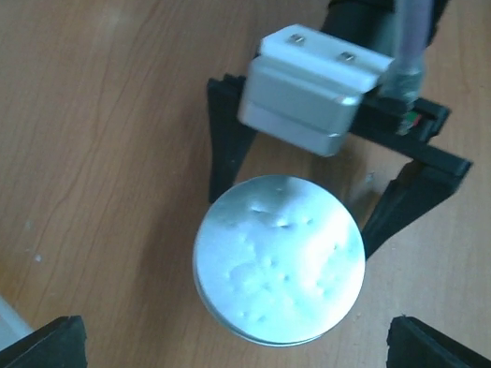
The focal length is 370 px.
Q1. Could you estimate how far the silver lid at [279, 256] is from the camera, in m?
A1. 0.176 m

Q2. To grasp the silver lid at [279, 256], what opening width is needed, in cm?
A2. 8.1 cm

